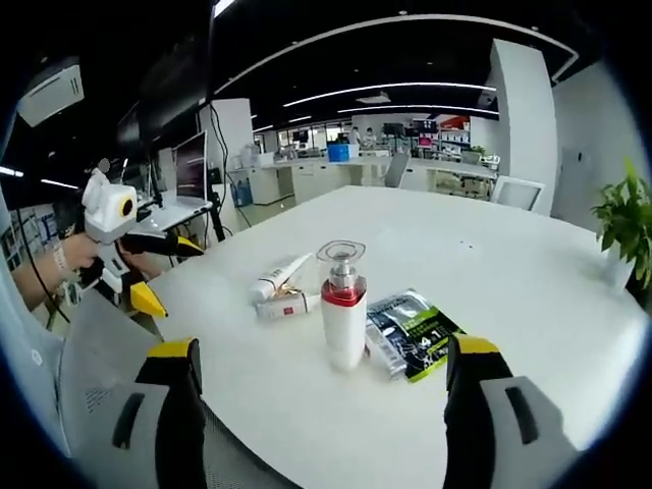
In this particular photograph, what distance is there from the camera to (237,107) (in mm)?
3785

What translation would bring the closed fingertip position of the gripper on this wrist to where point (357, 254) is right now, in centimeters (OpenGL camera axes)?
(1.7, 4.7, -5.2)

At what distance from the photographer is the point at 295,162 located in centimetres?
324.3

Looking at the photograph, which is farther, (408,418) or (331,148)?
(331,148)

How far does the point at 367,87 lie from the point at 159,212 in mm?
4947

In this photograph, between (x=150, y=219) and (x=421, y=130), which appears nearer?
(x=150, y=219)

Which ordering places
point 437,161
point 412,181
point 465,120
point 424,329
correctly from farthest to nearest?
point 465,120
point 437,161
point 412,181
point 424,329

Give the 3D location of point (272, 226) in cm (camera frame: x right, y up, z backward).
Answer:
(-17.8, 6.1, -73.3)

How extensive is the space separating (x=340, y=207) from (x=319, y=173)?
2.156 meters

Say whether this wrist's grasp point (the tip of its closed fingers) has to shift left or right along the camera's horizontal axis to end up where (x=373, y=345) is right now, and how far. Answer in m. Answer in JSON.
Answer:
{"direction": "right", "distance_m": 0.050}

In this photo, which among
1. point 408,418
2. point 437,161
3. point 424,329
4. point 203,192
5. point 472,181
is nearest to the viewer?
point 408,418

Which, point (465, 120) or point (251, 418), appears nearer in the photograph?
point (251, 418)

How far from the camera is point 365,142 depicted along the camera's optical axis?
5053 mm

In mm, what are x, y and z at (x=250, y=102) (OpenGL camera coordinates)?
(-1780, 3440, -4164)

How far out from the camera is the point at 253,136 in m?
4.194

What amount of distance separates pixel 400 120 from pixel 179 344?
5.986 meters

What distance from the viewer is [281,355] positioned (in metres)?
0.269

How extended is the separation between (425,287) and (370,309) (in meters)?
0.120

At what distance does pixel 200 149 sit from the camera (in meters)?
0.562

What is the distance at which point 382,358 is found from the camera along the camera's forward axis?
0.222m

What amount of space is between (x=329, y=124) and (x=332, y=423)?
6.078 meters

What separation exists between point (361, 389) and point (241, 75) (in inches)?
177.08

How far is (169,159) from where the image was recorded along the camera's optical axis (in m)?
3.893

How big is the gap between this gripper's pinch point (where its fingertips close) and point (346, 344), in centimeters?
9.9

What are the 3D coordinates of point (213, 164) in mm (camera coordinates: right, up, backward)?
(-2330, 1687, -3901)

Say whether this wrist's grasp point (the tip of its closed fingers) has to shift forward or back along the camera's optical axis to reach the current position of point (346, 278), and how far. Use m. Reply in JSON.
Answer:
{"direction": "forward", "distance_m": 0.059}

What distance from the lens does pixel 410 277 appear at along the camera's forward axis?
39.6 cm
